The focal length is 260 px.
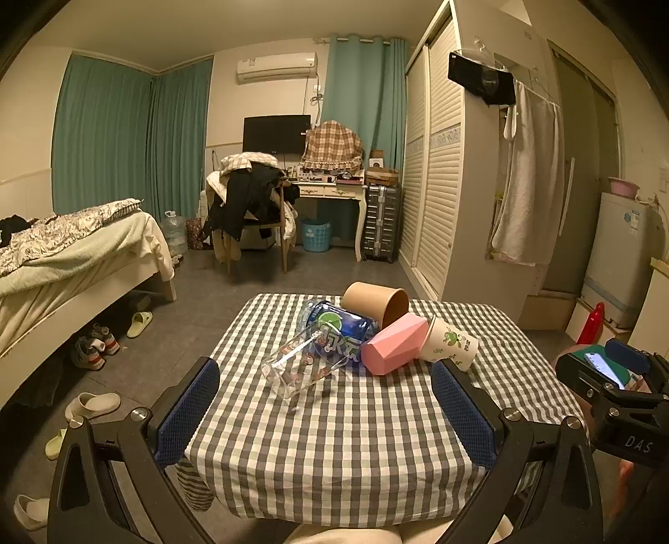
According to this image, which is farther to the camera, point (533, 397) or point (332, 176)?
point (332, 176)

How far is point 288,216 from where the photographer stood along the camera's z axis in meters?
1.851

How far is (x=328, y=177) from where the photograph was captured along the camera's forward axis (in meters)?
2.216

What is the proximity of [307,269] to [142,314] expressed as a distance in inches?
52.27

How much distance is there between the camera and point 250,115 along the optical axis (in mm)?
2295

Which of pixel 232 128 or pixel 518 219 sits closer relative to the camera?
pixel 518 219

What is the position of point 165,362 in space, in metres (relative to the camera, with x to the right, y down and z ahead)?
(-0.732, 0.348, 0.984)

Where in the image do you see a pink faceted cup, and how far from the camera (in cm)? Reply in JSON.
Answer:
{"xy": [395, 345], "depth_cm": 32.1}

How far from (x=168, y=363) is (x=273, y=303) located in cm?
83.3

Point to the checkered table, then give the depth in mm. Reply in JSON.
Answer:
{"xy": [356, 440], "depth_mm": 239}

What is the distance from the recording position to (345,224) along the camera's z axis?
258.6 centimetres

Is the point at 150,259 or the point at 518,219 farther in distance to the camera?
the point at 150,259

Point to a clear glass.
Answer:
(299, 368)

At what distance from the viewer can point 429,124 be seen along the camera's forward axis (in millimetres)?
1526

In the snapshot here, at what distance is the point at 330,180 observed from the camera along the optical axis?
221.2cm

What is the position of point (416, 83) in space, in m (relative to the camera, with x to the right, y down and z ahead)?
(0.815, -1.813, 1.651)

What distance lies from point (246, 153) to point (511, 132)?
1.612 meters

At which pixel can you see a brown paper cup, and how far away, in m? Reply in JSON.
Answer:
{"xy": [376, 301], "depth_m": 0.384}

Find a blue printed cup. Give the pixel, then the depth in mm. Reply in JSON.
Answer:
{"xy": [339, 331], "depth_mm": 341}

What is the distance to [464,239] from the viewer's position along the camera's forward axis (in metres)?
1.122

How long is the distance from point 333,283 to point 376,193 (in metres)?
0.917

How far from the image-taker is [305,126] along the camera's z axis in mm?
2269

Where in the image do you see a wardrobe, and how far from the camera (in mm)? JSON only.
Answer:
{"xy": [443, 168], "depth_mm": 1374}
